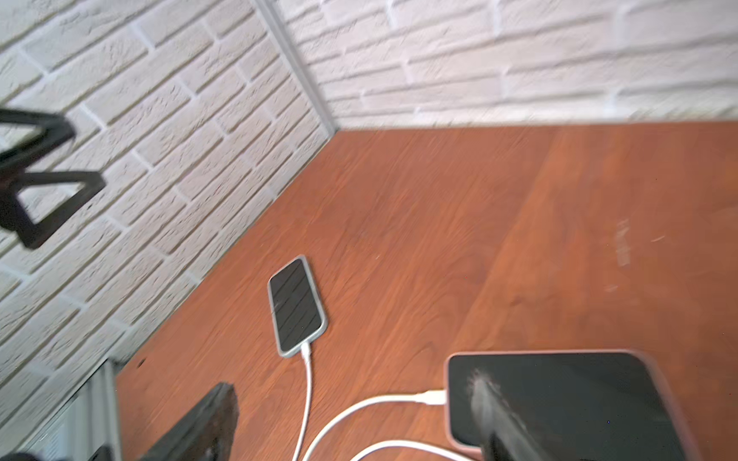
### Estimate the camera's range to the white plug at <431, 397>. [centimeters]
26.8

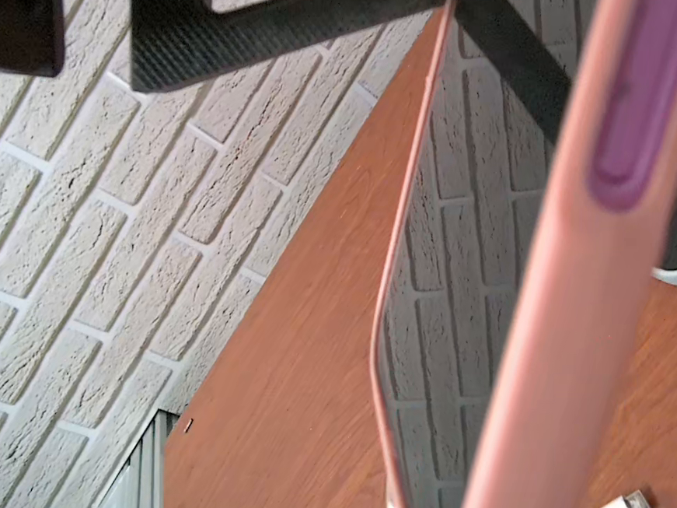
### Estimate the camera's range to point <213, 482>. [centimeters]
50.5

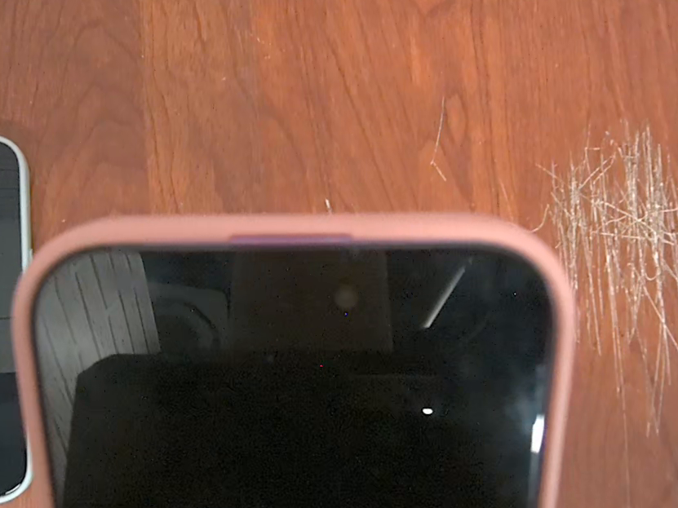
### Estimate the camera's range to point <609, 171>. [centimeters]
37.1

